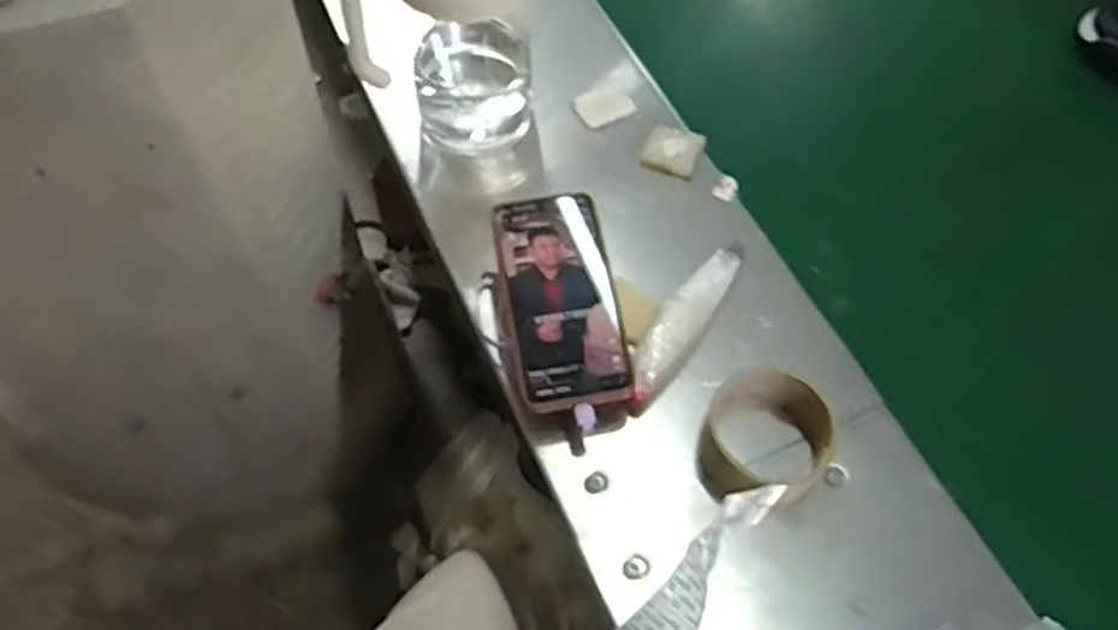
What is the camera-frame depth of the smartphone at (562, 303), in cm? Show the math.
Opposite edges: (530, 199), (571, 409)
Actual span parallel to the image plane ≈ 14.9 cm
Span in the image = sqrt((571 - 530)^2 + (409 - 199)^2) = 214 px
Focal length ≈ 800 px
Depth = focal length * actual span / span in the image = 800 * 14.9 / 214 = 55.7 cm
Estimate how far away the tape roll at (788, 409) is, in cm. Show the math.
Opposite edges: (698, 436), (835, 436)
Actual span parallel to the image plane ≈ 9.0 cm
Span in the image = 835 - 698 = 137 px
Depth = focal length * actual span / span in the image = 800 * 9.0 / 137 = 52.6 cm
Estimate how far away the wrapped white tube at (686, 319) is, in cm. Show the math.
Opposite edges: (737, 242), (630, 414)
Actual span parallel to the image plane ≈ 14.6 cm
Span in the image = sqrt((737 - 630)^2 + (414 - 242)^2) = 203 px
Depth = focal length * actual span / span in the image = 800 * 14.6 / 203 = 57.5 cm
